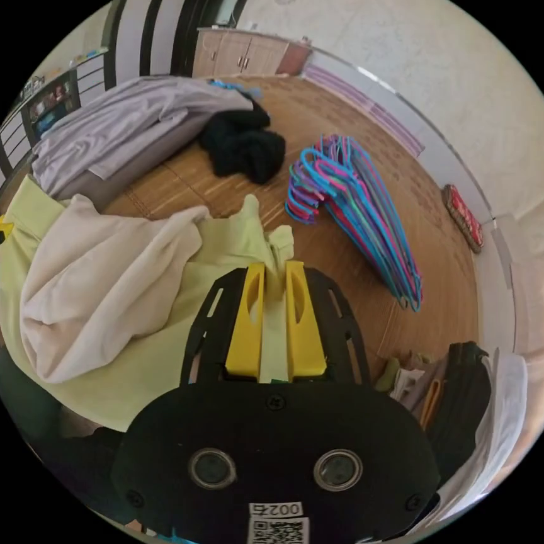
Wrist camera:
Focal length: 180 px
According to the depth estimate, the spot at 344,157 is 34.6 cm from the camera.
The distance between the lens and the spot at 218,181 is 35.1 cm.
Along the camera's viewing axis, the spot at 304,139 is 54.0 cm out.
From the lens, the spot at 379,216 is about 29.1 cm away.
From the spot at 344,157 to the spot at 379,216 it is 17.9 cm.
